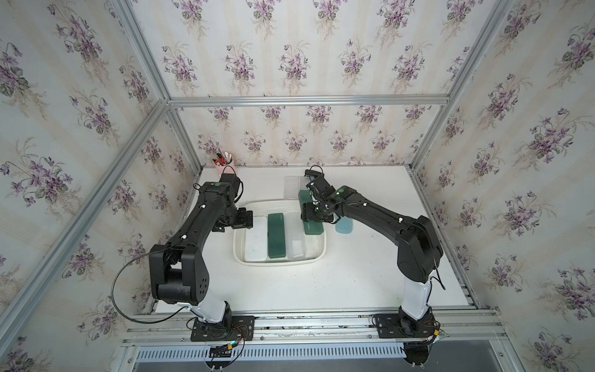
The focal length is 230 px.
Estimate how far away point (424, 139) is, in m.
1.142
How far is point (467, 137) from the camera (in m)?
0.907
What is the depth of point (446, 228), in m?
1.037
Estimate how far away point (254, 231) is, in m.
0.942
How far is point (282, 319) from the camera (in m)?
0.774
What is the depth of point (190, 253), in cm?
43.7
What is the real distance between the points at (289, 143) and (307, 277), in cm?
65.2
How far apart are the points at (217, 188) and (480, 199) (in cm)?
93.5
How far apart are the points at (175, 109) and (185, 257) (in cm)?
78.4
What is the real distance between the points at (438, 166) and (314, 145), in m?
0.609
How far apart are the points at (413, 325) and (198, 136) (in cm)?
114.4
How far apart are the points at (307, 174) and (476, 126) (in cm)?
72.5
